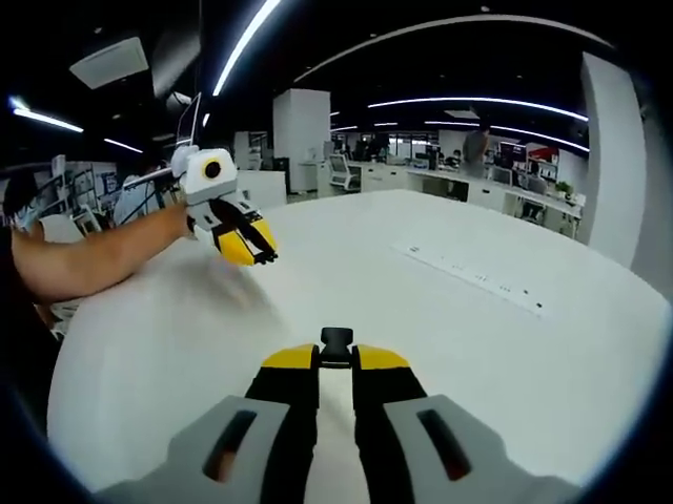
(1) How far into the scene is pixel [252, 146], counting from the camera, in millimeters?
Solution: 5132 mm
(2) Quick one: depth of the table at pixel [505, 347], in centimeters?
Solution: 15.3 cm
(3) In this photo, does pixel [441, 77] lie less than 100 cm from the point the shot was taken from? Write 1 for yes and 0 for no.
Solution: 0
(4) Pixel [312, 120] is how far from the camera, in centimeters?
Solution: 421.0 cm
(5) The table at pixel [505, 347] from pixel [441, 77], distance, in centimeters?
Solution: 444.6 cm
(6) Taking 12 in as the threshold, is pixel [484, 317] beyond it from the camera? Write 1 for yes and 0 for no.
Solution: 0
